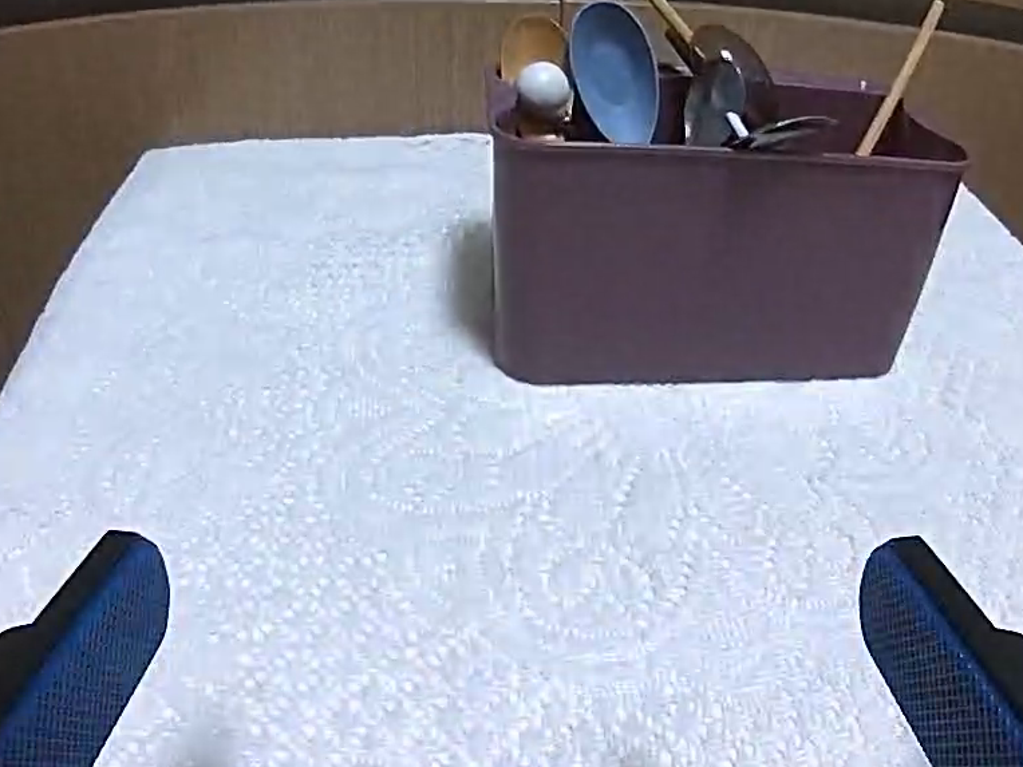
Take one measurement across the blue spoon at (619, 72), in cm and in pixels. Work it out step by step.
Physical size: about 3.5 cm
Opposite edges: (571, 75), (657, 70)
Size in the image = sqrt((657 - 571)^2 + (75 - 70)^2) = 86 px
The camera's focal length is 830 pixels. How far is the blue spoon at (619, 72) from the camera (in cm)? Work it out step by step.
Depth = focal length * physical size / size in the image = 830 * 3.5 / 86 = 33.8 cm
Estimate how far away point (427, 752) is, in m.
0.198
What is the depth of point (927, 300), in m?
0.389
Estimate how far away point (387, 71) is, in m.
0.504
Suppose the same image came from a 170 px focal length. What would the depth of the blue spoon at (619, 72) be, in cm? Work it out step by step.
Depth = focal length * physical size / size in the image = 170 * 3.5 / 86 = 6.9 cm
